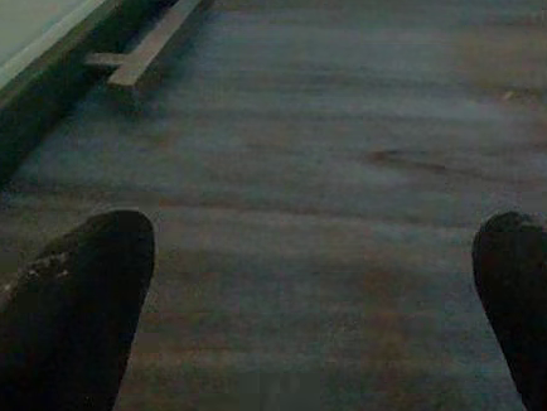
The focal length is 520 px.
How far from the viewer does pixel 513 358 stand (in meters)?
0.081

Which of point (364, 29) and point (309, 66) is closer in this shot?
point (309, 66)

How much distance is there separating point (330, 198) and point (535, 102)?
129 millimetres

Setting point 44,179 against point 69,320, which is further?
point 44,179

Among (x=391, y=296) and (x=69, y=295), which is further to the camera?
(x=391, y=296)

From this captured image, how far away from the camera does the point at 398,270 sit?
0.489 feet

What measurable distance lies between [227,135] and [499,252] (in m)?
0.129

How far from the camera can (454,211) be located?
0.564 ft

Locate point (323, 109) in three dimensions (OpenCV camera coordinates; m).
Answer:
(0.021, -0.041, 0.219)

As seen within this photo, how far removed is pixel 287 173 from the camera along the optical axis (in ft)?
0.599

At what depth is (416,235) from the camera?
16.1 cm

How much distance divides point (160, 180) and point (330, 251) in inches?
2.52

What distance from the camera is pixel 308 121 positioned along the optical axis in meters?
0.210

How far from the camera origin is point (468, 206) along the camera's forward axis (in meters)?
0.174

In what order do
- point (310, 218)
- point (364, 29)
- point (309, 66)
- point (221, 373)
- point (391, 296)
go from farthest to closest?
point (364, 29), point (309, 66), point (310, 218), point (391, 296), point (221, 373)

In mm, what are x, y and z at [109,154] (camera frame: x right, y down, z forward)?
(-59, -18, 186)

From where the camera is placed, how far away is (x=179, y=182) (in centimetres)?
17.6

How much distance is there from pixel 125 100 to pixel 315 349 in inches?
5.04

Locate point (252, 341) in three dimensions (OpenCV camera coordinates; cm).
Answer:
(-0.5, 3.4, 12.8)

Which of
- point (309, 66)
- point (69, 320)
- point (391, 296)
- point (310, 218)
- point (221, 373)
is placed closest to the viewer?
point (69, 320)

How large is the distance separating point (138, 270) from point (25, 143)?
109 mm

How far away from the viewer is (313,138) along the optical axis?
201mm

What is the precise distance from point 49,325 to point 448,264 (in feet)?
0.391
